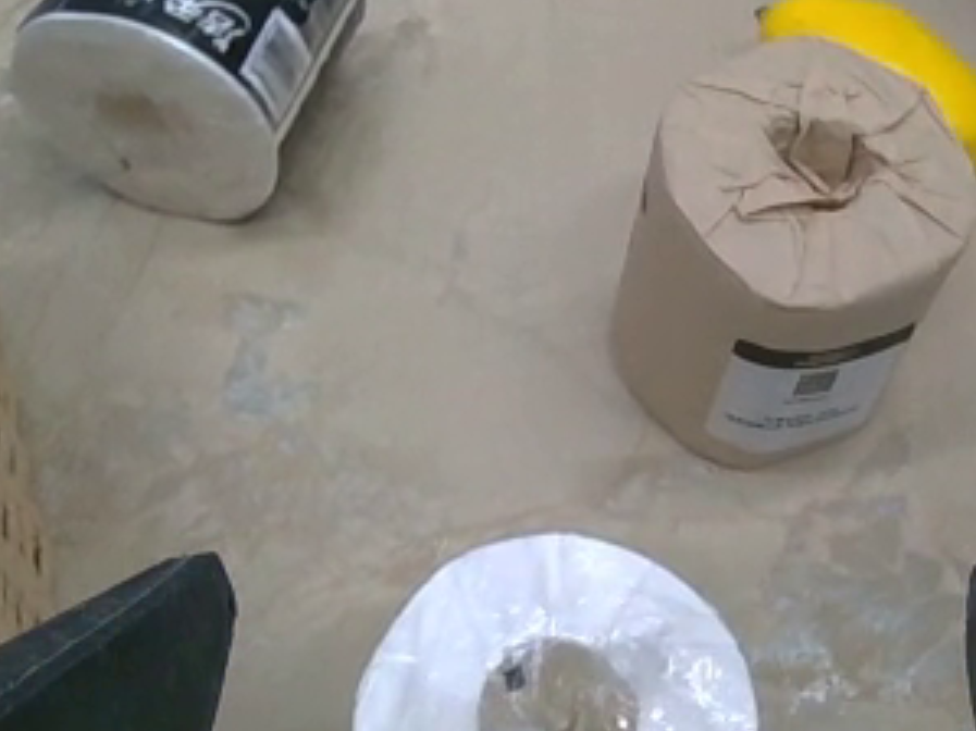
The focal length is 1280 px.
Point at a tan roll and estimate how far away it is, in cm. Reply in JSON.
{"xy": [814, 197], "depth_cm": 39.4}
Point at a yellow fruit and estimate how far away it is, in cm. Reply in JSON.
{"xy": [974, 99], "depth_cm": 52.3}
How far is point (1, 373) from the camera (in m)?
0.443
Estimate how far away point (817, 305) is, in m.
0.380
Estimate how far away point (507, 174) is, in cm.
53.7
